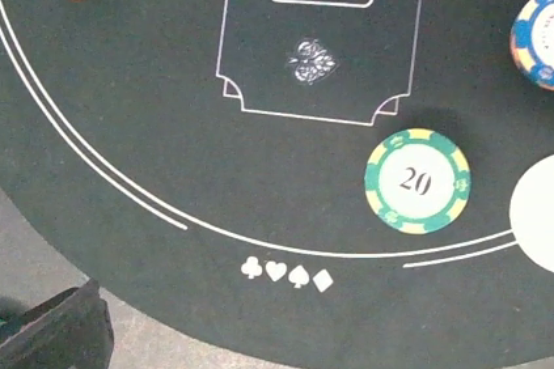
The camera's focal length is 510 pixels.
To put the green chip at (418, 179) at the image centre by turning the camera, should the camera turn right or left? Right.
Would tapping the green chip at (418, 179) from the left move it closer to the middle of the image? No.
